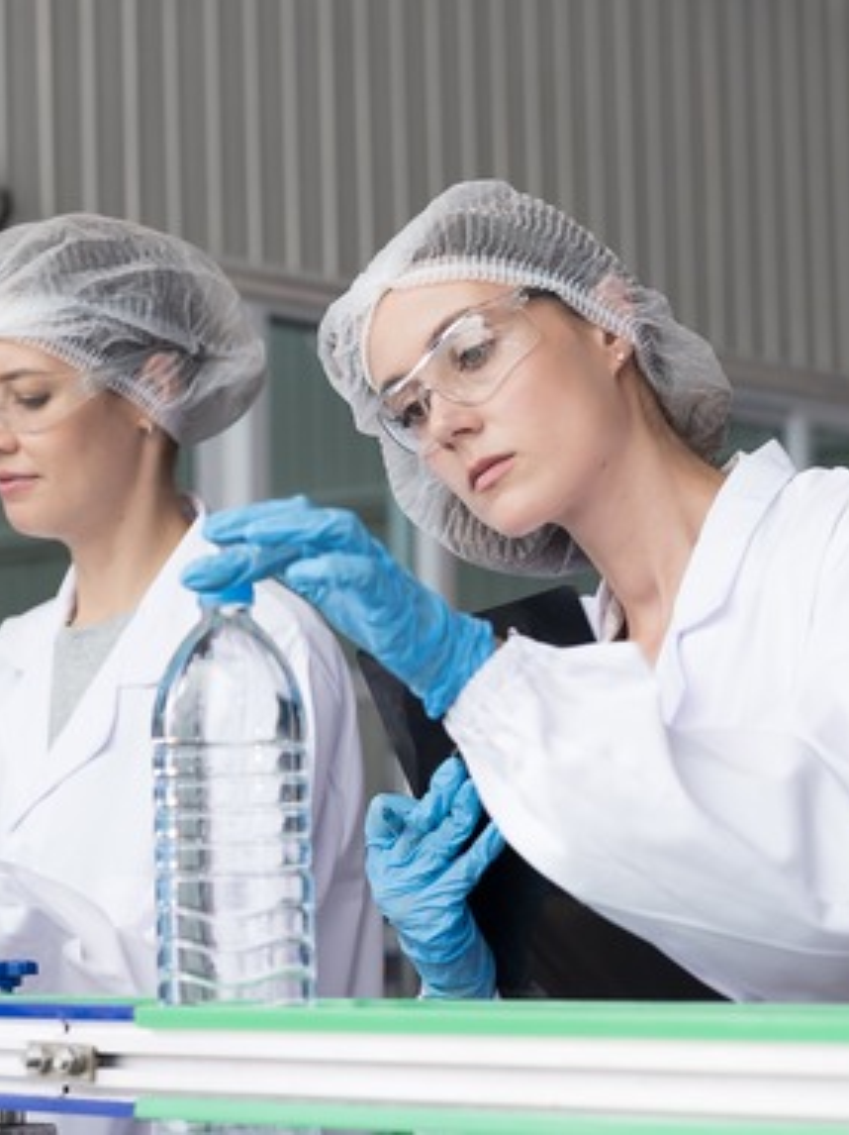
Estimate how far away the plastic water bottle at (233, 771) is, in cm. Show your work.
Opposite edges: (235, 587), (246, 1003)
True size: about 27.4 cm
Apparent size = sqrt((246 - 235)^2 + (1003 - 587)^2) = 416 px
Focal length: about 2740 px
Depth = focal length * true size / apparent size = 2740 * 27.4 / 416 = 180.5 cm
